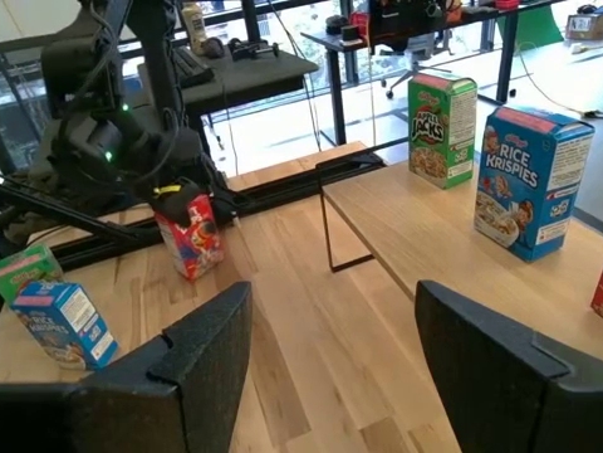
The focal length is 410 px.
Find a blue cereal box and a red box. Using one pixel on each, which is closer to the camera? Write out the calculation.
Blue cereal box: pixel (537, 142), depth ≈ 32.2 cm
Red box: pixel (194, 243), depth ≈ 63.4 cm
Comparison: 32.2 < 63.4
Answer: blue cereal box
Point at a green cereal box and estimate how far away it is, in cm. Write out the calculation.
Location: (441, 93)
Opposite edges: (442, 72), (442, 188)
Apparent size = 188 − 72 = 116 px
Real size ≈ 13.3 cm
Distance = focal length × real size / apparent size = 410 × 13.3 / 116 = 47.0 cm
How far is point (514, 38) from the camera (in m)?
2.921
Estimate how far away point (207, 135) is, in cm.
112.4
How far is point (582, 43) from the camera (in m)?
4.052
